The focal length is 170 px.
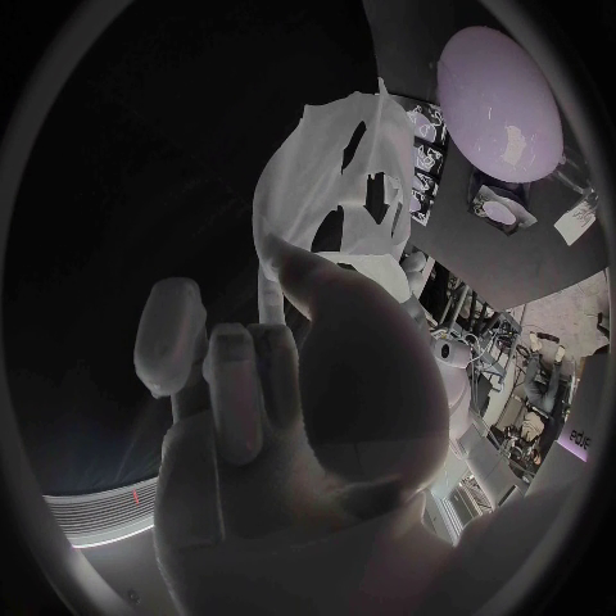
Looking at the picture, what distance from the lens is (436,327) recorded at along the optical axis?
1.18 meters
